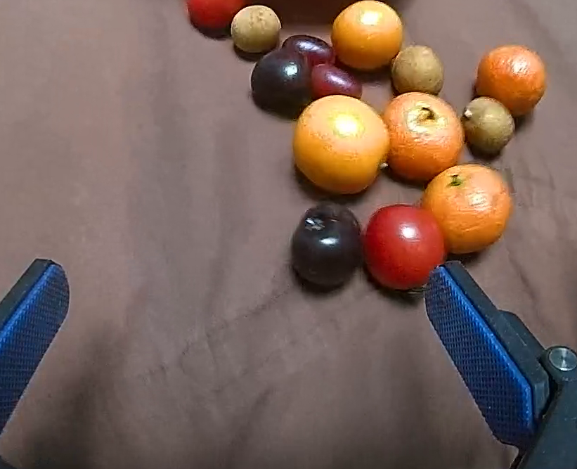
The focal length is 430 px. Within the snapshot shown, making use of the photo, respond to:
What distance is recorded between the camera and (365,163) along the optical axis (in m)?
0.158

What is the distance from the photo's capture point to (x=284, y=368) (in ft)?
0.495

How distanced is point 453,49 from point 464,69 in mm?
16

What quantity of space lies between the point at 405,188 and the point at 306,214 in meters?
0.052

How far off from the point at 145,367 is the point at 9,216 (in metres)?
0.088

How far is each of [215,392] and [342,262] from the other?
6.3 centimetres

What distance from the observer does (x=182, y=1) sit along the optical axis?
0.727 feet

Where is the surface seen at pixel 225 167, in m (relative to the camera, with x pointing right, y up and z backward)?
(-0.027, 0.028, -0.180)

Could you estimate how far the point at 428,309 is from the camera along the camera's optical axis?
11.8 centimetres

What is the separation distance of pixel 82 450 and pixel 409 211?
145 mm

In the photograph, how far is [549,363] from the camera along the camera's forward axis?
74 millimetres

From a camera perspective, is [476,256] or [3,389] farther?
[476,256]

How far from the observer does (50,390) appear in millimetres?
136

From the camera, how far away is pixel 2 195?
0.163 metres

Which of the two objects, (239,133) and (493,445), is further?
(239,133)

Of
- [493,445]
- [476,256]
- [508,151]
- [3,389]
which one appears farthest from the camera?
[508,151]

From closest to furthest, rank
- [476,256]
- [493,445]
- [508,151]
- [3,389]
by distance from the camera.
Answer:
[3,389] → [493,445] → [476,256] → [508,151]

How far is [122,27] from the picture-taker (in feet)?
0.687

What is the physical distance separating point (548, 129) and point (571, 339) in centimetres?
11.7

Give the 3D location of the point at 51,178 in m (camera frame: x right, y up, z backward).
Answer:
(-0.103, 0.021, -0.169)

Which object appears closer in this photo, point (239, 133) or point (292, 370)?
point (292, 370)

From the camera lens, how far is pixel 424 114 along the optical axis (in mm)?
168

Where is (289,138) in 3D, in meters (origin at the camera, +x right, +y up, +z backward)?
(0.000, 0.042, -0.189)
